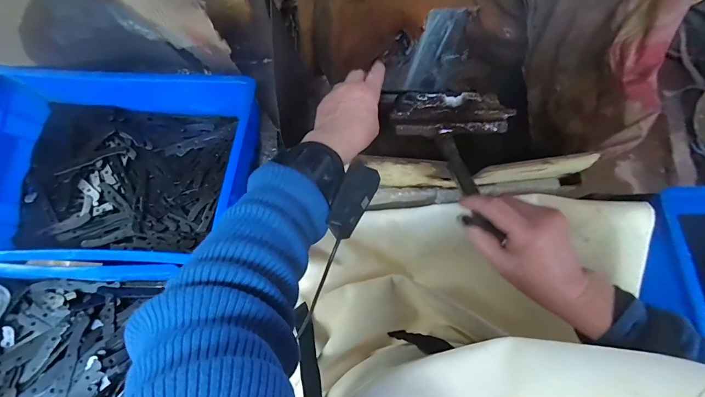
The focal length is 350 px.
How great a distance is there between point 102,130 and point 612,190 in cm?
174.0

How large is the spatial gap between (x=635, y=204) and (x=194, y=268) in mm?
557

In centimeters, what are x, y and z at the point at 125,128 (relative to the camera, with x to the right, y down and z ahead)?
(-40.6, -12.5, 62.9)

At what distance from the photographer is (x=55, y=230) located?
1.924 ft

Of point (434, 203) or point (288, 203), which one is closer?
point (288, 203)

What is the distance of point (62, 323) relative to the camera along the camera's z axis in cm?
53.6

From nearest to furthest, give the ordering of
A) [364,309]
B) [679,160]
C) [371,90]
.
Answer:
1. [371,90]
2. [364,309]
3. [679,160]

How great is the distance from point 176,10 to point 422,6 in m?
0.310

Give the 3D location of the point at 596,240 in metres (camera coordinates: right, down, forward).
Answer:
(0.316, 0.054, 0.456)

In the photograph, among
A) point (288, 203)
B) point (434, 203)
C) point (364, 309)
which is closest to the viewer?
point (288, 203)

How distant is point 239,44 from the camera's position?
59.1 cm

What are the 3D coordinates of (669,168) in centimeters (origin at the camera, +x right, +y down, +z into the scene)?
(129.9, -12.2, 144.3)

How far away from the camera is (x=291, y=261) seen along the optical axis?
0.878 feet

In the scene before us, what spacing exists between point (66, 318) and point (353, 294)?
1.453 ft

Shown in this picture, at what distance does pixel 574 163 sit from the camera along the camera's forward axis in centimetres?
46.6

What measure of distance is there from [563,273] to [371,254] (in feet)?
0.993

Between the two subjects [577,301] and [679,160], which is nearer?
[577,301]

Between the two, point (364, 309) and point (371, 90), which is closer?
point (371, 90)

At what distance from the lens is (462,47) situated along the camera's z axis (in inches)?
22.50

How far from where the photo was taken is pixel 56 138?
620mm

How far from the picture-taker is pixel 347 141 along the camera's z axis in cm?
37.8

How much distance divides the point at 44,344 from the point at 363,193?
547 mm

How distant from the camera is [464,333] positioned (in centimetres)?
43.8
